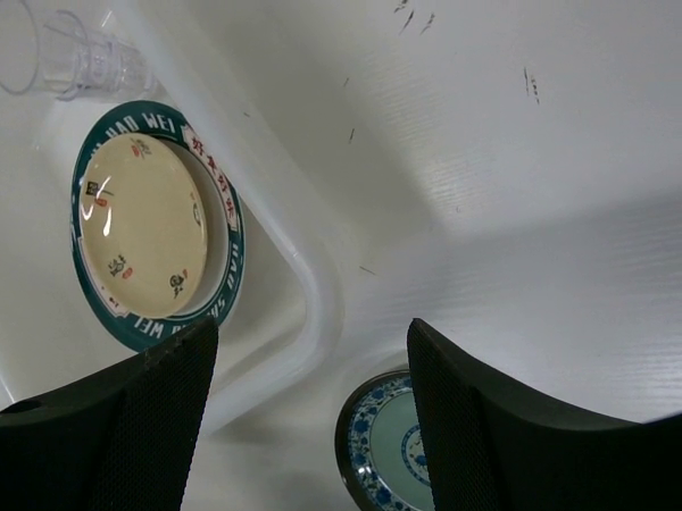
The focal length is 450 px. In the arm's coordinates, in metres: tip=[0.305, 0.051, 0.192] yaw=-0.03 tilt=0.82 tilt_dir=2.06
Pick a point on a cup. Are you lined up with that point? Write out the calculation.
Cup: pixel (41, 50)
Where the gripper would land if it went straight down: (443, 255)
Gap right in the picture ≈ -0.244 m
Gap up in the picture ≈ 0.136 m
Picture right, in the arm's axes = (cos(yaw), sin(yaw)) = (cos(-0.03), sin(-0.03)) = (1.000, -0.030)
Picture up, in the arm's axes = (-sin(yaw), cos(yaw)) = (0.030, 1.000)
Move = gap right × picture right + gap up × picture up = -0.244 × (1.000, -0.030) + 0.136 × (0.030, 1.000) = (-0.240, 0.143) m
Goal = tip + move = (0.305, 0.051) + (-0.240, 0.143) = (0.065, 0.194) m
Distance to move = √((-0.240)² + 0.143²) = 0.279 m
Lined up (within 0.02 m)? 0.279 ≥ 0.02, so no
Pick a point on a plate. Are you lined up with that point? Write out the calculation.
Plate: pixel (380, 451)
Where the gripper would land if it went straight down: (443, 255)
Gap right in the picture ≈ -0.042 m
Gap up in the picture ≈ -0.158 m
Picture right, in the arm's axes = (cos(yaw), sin(yaw)) = (cos(-0.03), sin(-0.03)) = (1.000, -0.030)
Picture up, in the arm's axes = (-sin(yaw), cos(yaw)) = (0.030, 1.000)
Move = gap right × picture right + gap up × picture up = -0.042 × (1.000, -0.030) + (-0.158) × (0.030, 1.000) = (-0.047, -0.157) m
Goal = tip + move = (0.305, 0.051) + (-0.047, -0.157) = (0.258, -0.106) m
Distance to move = √((-0.047)² + (-0.157)²) = 0.164 m
Lined up (within 0.02 m)? 0.164 ≥ 0.02, so no
